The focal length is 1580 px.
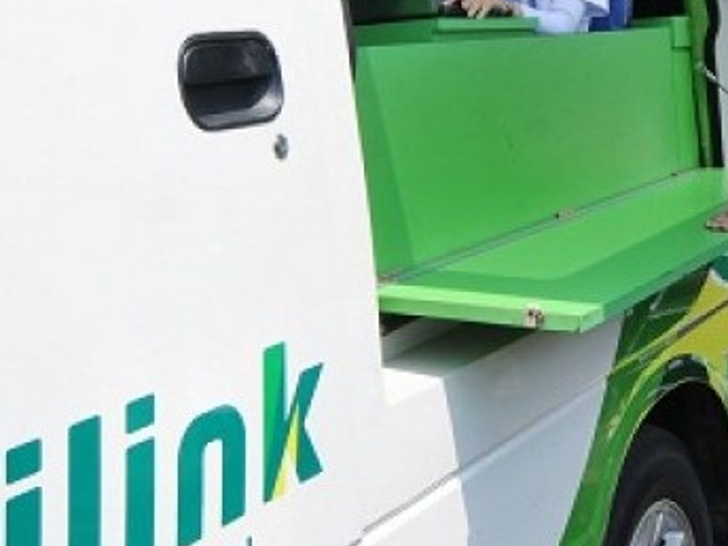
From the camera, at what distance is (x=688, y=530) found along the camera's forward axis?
11.0 feet

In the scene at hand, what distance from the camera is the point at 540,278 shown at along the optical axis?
2.43 meters

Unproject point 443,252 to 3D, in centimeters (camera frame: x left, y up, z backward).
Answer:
(-13, 3, -260)

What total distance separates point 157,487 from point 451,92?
3.75 feet

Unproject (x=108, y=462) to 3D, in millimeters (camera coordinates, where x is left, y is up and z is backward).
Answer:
(261, -195, -1662)

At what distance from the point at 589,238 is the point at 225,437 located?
3.95 feet

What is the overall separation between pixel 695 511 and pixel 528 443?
94 cm

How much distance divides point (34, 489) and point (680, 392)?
201 centimetres

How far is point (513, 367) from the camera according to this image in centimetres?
250

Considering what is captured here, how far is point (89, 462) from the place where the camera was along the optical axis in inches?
64.4

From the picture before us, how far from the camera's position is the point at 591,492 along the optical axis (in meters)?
2.82

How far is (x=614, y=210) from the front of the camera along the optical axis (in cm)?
318

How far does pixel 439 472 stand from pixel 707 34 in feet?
6.18

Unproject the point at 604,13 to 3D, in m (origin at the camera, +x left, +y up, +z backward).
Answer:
(-0.57, 0.61, -3.70)

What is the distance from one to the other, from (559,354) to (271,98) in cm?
92

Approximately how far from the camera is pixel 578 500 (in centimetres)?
277

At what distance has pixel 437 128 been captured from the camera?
8.56 ft

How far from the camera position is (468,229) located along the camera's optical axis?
2.70m
